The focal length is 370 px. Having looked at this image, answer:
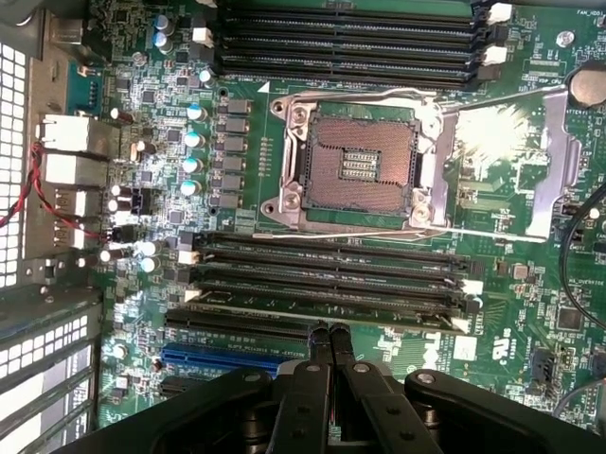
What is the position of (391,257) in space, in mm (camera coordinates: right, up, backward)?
(48, -14, -202)

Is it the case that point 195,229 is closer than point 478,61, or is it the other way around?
point 478,61

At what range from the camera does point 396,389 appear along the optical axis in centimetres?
9.9

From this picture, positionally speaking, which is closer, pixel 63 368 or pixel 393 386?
pixel 393 386

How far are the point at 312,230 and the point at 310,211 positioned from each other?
11 millimetres

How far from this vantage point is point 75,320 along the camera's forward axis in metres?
0.198

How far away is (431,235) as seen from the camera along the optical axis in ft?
0.658

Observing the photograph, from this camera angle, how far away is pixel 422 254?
0.659ft

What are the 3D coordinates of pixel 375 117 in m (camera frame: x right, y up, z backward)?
(0.040, 0.061, -0.201)

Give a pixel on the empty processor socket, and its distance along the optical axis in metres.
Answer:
(365, 164), 0.202 metres

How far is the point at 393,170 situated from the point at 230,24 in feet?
0.391

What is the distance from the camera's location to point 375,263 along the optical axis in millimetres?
204

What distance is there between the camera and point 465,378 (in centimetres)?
20.7

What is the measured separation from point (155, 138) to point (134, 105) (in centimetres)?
2.3

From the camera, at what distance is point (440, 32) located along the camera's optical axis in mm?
194

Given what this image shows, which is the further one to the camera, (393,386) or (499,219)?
(499,219)

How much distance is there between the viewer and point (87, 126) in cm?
18.5

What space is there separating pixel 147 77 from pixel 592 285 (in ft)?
0.890
